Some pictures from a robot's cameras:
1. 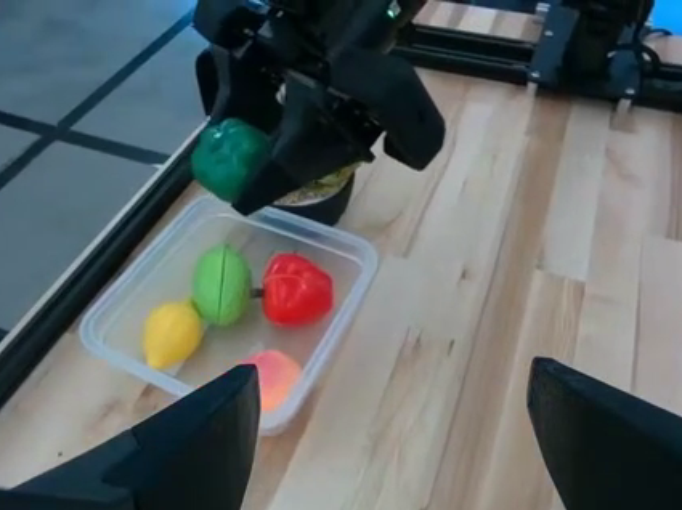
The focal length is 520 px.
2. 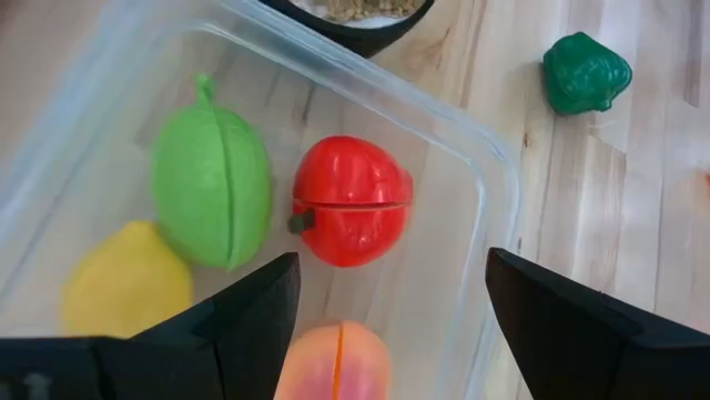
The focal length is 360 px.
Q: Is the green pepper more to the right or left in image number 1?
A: left
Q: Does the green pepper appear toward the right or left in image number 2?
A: right
